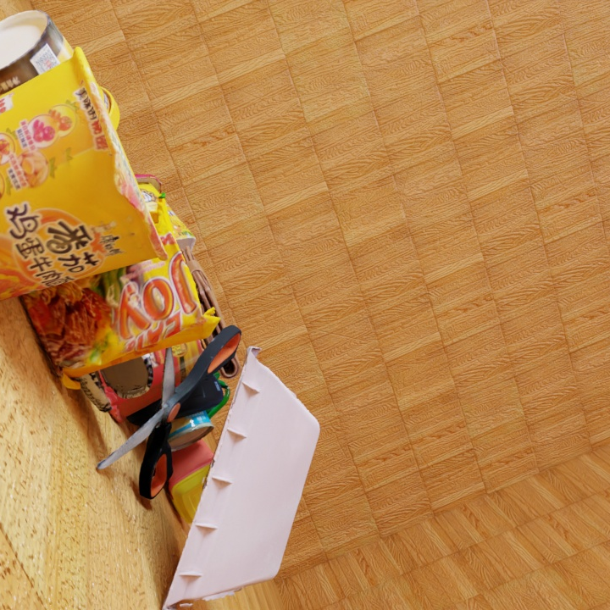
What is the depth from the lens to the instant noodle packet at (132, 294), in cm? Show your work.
Opposite edges: (31, 325), (185, 258)
Actual size parallel to the image plane ≈ 12.1 cm
Size in pixels = sqrt((185 - 31)^2 + (325 - 258)^2) = 168 px
Focal length ≈ 780 px
Depth = focal length * actual size / size in pixels = 780 * 12.1 / 168 = 56.2 cm
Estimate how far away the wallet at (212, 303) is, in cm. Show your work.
Opposite edges: (189, 247), (233, 378)
Actual size parallel to the image plane ≈ 14.7 cm
Size in pixels = sqrt((233 - 189)^2 + (378 - 247)^2) = 138 px
Depth = focal length * actual size / size in pixels = 780 * 14.7 / 138 = 83.1 cm
